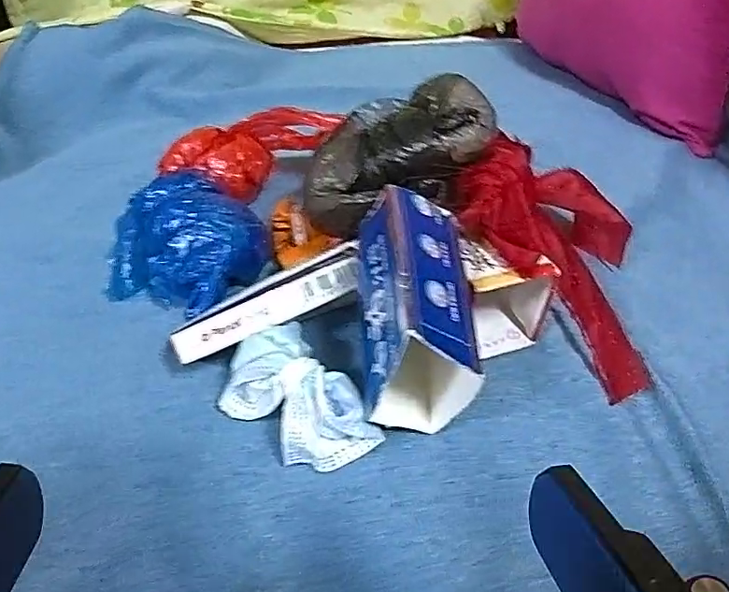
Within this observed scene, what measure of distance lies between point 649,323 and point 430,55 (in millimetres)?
481

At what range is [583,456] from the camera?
241 millimetres

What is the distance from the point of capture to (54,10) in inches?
33.11

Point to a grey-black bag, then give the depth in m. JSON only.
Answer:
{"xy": [401, 146], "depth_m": 0.282}

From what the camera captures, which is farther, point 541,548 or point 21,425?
point 21,425

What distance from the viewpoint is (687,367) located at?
0.278 m

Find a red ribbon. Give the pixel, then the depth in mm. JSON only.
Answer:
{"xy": [555, 235], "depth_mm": 293}

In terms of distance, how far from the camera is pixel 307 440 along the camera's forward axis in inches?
9.27

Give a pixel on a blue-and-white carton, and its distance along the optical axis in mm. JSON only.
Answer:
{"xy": [420, 310], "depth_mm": 209}

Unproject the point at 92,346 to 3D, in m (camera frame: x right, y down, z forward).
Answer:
(-0.152, 0.028, 0.297)

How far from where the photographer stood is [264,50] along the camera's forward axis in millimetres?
659

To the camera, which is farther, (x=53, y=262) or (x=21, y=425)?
(x=53, y=262)

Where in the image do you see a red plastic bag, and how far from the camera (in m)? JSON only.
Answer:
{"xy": [223, 155], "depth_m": 0.363}

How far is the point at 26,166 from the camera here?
1.598 feet

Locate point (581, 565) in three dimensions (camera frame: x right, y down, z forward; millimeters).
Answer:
(40, 47, 89)

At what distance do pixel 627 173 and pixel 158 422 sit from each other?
387mm

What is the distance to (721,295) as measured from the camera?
1.061 feet

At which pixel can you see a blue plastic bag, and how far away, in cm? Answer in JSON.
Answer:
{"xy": [181, 244], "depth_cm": 30.2}

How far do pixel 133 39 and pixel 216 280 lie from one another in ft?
1.399

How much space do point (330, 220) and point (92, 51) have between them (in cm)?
44.3

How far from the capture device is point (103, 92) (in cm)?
54.7

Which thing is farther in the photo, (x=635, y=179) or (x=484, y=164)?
(x=635, y=179)

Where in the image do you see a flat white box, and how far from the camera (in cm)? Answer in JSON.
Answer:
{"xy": [265, 305], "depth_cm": 27.8}
